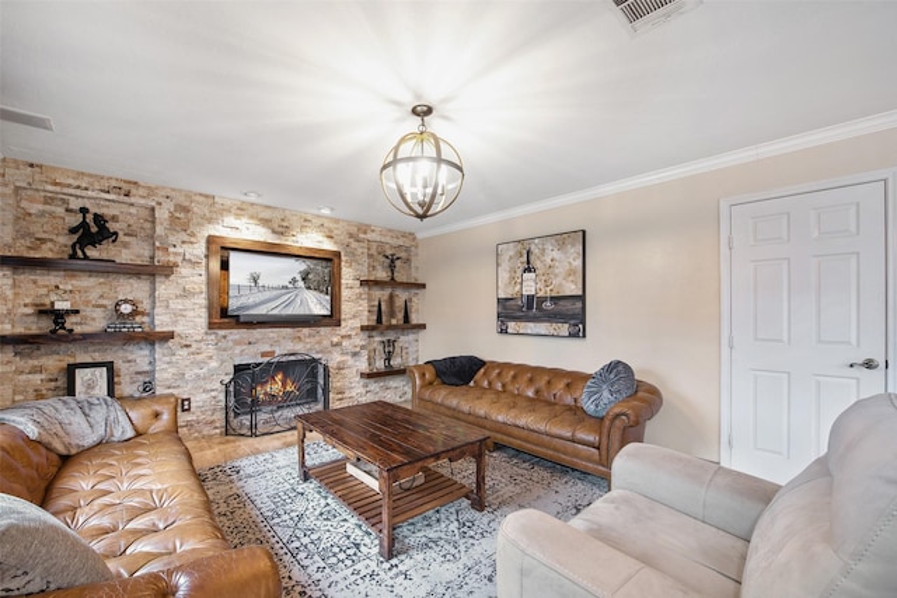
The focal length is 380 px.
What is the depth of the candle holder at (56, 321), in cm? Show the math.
Edges: (37, 311), (80, 311)
Real span ~ 36.8 cm
Span in pixels = 80 - 37 = 43 px
Depth = focal length * real span / span in pixels = 380 * 36.8 / 43 = 325.2 cm
